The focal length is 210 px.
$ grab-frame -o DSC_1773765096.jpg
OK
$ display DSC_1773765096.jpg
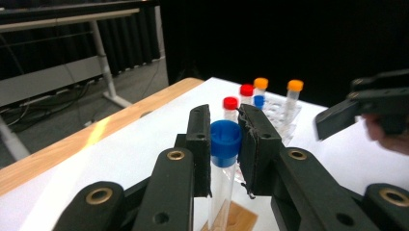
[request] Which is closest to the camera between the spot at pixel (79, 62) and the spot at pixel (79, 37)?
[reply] The spot at pixel (79, 62)
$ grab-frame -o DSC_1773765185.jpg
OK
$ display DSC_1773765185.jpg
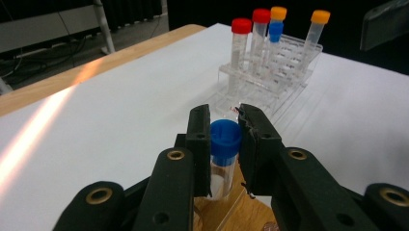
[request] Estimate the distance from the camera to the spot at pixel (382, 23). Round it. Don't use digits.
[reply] Fourteen centimetres
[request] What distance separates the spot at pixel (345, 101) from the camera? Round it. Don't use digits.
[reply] Thirty-three centimetres
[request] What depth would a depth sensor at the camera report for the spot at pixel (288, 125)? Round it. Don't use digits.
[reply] Twenty-nine centimetres
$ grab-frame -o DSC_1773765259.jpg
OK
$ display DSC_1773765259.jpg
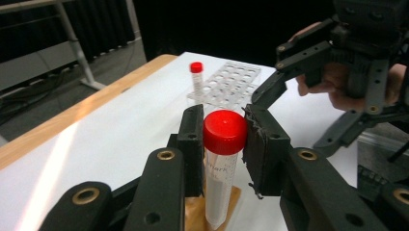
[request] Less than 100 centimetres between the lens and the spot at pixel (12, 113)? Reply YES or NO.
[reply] NO
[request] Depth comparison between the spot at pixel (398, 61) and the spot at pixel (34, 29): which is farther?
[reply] The spot at pixel (34, 29)
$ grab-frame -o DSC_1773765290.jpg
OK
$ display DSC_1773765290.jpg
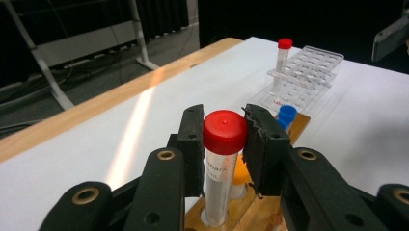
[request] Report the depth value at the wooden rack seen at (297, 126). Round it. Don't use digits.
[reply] Twenty-four centimetres
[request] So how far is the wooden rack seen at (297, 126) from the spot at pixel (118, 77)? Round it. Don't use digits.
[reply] One hundred eighty centimetres
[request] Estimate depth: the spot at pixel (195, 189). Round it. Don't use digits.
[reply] Eight centimetres
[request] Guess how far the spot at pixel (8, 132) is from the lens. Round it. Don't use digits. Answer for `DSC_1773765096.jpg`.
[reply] One hundred thirty-two centimetres
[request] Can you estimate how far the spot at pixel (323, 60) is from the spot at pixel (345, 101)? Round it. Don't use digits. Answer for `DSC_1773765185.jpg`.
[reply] Fourteen centimetres
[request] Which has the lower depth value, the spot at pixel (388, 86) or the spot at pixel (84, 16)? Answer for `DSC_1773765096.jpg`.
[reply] The spot at pixel (388, 86)
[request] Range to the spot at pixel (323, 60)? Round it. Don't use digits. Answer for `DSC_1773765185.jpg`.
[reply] Forty-three centimetres
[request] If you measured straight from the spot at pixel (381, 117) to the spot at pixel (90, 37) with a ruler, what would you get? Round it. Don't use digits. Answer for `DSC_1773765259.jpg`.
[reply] Two hundred fifty-two centimetres
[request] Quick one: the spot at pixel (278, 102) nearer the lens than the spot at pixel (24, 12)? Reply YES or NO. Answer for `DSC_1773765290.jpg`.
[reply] YES
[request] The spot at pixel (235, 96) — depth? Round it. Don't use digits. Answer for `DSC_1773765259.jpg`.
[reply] Thirty-six centimetres
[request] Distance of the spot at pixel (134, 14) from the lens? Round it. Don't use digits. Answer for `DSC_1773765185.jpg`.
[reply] Two hundred twenty-four centimetres
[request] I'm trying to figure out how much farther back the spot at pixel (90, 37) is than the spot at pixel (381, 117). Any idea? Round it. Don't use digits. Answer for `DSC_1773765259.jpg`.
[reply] Two hundred centimetres
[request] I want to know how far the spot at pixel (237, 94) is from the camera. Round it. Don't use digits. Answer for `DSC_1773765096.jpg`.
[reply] Fifty-seven centimetres
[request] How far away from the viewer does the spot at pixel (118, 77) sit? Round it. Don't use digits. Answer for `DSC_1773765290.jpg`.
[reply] One hundred seventy-nine centimetres
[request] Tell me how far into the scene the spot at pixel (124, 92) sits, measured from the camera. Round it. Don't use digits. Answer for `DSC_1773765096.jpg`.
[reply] One hundred ninety-nine centimetres
